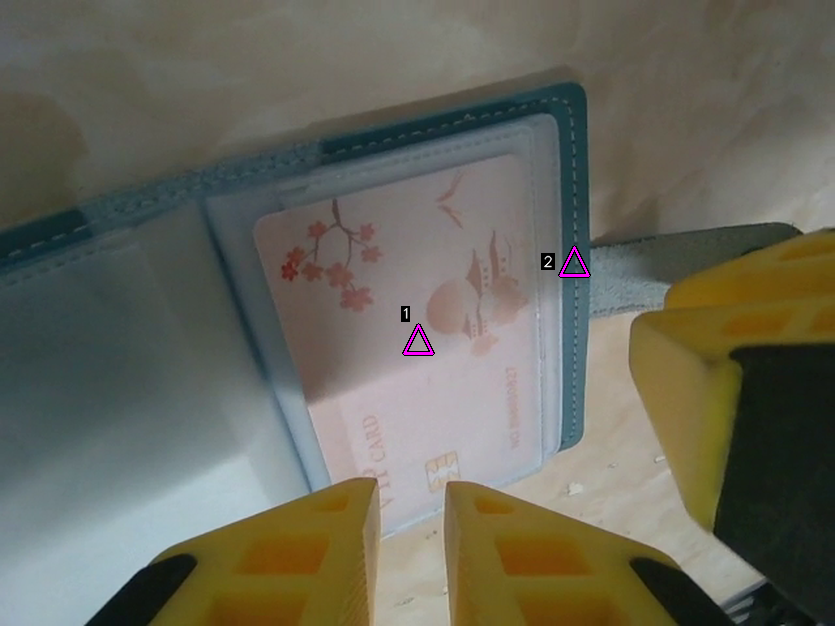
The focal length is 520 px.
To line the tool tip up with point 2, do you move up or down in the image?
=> Up, in the camera frame.
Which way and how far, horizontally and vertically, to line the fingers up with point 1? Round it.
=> You'd go 0 cm to the right and 2 cm up.
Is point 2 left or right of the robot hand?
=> Right, no doubt.
